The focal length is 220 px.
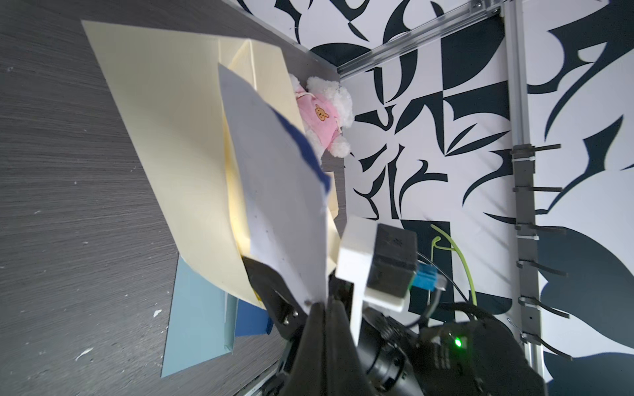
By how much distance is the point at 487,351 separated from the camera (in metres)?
0.14

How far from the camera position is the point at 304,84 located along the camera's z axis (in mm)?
623

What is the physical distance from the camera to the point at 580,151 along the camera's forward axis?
1.466 ft

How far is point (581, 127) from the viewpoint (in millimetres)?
444

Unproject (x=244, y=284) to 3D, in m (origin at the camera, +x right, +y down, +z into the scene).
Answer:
(-0.074, 0.084, 0.209)

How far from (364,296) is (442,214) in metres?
0.56

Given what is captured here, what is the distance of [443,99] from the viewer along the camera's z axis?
1.974 ft

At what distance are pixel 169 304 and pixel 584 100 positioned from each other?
83.5cm

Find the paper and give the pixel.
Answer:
(275,192)

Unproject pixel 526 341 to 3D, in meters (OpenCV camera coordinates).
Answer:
(0.455, 0.316, 0.493)

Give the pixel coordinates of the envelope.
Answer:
(164, 119)

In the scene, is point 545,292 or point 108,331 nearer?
point 108,331

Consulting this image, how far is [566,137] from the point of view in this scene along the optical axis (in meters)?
0.46

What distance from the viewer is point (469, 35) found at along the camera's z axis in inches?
21.97

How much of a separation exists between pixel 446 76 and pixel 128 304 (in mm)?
796

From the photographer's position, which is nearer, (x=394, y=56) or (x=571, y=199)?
(x=571, y=199)

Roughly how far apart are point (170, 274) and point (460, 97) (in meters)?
0.73

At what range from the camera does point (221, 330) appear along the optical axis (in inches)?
15.72

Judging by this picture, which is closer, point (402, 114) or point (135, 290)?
point (135, 290)
